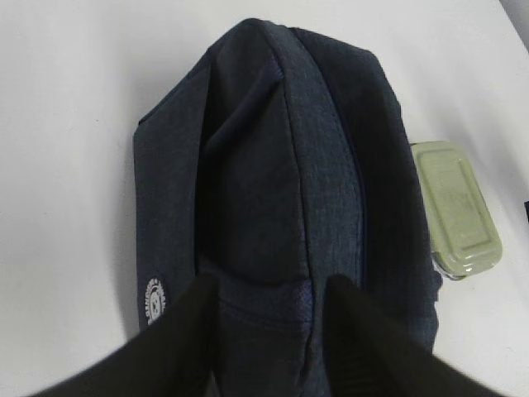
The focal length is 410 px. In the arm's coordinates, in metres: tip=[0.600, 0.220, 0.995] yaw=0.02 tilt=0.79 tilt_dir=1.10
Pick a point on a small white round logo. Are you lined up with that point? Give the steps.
Small white round logo: at (153, 298)
Going straight down, the gripper lands at: (144, 310)
Error right in the picture ≈ -0.007 m (as if seen from straight overhead; perspective puts the point's pixel right of the landing spot)
Error up in the picture ≈ 0.006 m
Picture right, in the arm's axes = (cos(yaw), sin(yaw)) = (cos(0.02), sin(0.02)) = (1.000, 0.020)
Picture up, in the arm's axes = (-sin(yaw), cos(yaw)) = (-0.020, 1.000)
Move = error right × picture right + error up × picture up = -0.007 × (1.000, 0.020) + 0.006 × (-0.020, 1.000) = (-0.007, 0.006) m
Goal = tip + move = (0.600, 0.220) + (-0.007, 0.006) = (0.593, 0.226) m
Length of the move = √((-0.007)² + 0.006²) = 0.009 m
Lined up (within 0.02 m)? 0.009 < 0.02, so yes
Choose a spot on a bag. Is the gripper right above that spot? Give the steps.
Bag: at (314, 165)
Going straight down, the gripper lands at: (144, 310)
Error right in the picture ≈ 0.032 m
Error up in the picture ≈ 0.058 m
Picture right, in the arm's axes = (cos(yaw), sin(yaw)) = (cos(0.02), sin(0.02)) = (1.000, 0.020)
Picture up, in the arm's axes = (-sin(yaw), cos(yaw)) = (-0.020, 1.000)
Move = error right × picture right + error up × picture up = 0.032 × (1.000, 0.020) + 0.058 × (-0.020, 1.000) = (0.031, 0.059) m
Goal = tip + move = (0.600, 0.220) + (0.031, 0.059) = (0.631, 0.279) m
Length of the move = √(0.031² + 0.059²) = 0.067 m
Lined up (within 0.02 m)? 0.067 ≥ 0.02, so no
